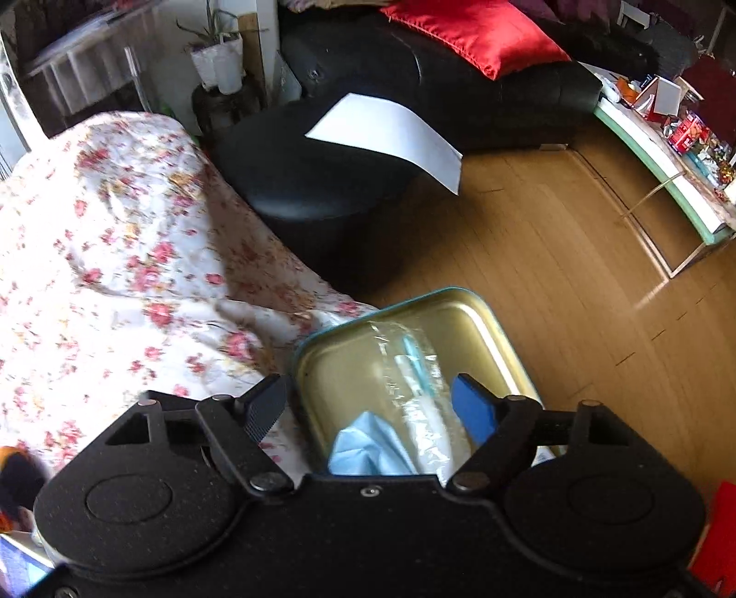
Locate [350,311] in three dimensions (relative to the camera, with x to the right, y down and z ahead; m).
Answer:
(-0.023, 0.012, 0.386)

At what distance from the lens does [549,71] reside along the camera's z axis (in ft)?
2.287

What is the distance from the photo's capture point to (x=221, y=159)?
0.473 m

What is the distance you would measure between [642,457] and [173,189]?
40.8 centimetres

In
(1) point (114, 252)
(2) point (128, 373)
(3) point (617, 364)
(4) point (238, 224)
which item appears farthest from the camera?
(3) point (617, 364)

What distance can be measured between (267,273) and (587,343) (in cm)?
68.2

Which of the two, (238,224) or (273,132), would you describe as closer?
(238,224)

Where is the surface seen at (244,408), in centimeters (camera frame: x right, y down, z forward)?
(-4.1, 3.5, 10.2)

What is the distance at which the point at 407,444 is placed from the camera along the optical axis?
268mm

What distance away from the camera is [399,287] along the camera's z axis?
27.76 inches

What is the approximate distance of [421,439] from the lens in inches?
10.57

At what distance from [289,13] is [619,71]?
1.911 metres

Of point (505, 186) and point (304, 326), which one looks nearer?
point (304, 326)

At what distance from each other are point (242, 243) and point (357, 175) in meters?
0.191

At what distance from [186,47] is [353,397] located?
88.2 centimetres

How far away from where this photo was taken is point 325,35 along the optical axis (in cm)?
63.3

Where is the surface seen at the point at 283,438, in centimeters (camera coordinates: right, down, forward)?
(-6.0, 9.4, 21.6)

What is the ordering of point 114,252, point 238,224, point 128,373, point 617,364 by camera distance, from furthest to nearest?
point 617,364
point 238,224
point 114,252
point 128,373

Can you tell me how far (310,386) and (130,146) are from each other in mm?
390

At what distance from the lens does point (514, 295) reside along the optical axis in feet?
2.343

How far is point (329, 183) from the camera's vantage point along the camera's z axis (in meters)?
0.455

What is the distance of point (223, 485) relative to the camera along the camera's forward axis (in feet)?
0.182
